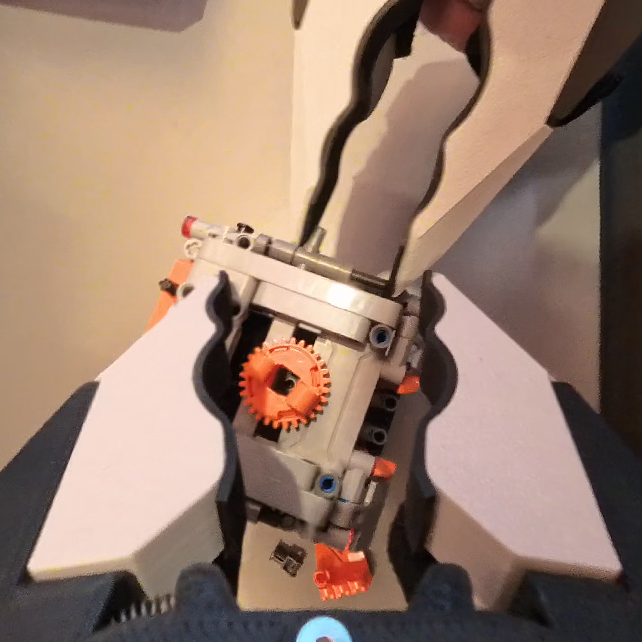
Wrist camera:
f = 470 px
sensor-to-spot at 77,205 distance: 27.4 cm
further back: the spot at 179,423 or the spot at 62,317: The spot at 62,317
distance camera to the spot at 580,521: 6.5 cm
